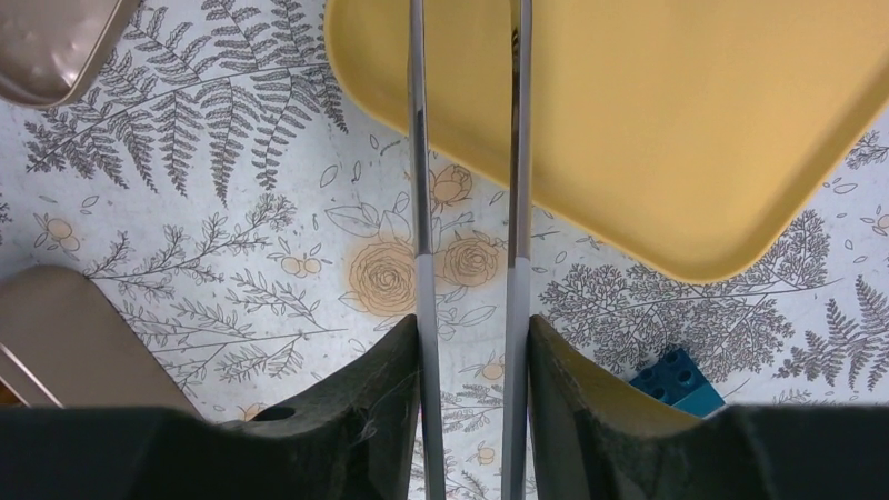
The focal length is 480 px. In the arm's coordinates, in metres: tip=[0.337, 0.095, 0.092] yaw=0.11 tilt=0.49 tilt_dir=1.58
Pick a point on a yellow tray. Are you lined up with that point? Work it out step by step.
Yellow tray: pixel (711, 95)
Spot straight below the gripper: (465, 233)
Gap right in the image ≈ 0.108 m
Gap up in the image ≈ 0.063 m
Image right, in the arm's axes = (cos(yaw), sin(yaw)) = (cos(0.11), sin(0.11)) = (0.994, 0.110)
Image up, in the arm's axes = (-sin(yaw), cos(yaw)) = (-0.110, 0.994)
Move = gap right × image right + gap up × image up = 0.108 × (0.994, 0.110) + 0.063 × (-0.110, 0.994) = (0.100, 0.075) m
New position = tip + move = (0.337, 0.095) + (0.100, 0.075) = (0.437, 0.170) m
Length of the move = √(0.100² + 0.075²) = 0.125 m
Lined up (within 0.02 m)? 0.125 ≥ 0.02, so no
